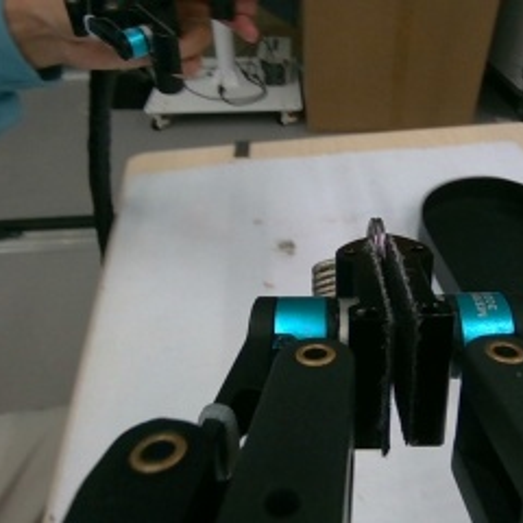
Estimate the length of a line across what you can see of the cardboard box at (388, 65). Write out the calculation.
Real size ≈ 72.5 cm
Endpoints: (303, 65), (484, 65)
Apparent size = 484 - 303 = 181 px
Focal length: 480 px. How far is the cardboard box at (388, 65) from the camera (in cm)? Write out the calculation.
Depth = focal length · real size / apparent size = 480 · 72.5 / 181 = 192.3 cm
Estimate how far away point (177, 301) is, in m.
0.413
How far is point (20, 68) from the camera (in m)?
0.344
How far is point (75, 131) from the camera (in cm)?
234.4
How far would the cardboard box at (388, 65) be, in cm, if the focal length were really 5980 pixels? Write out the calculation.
Depth = focal length · real size / apparent size = 5980 · 72.5 / 181 = 2395.3 cm
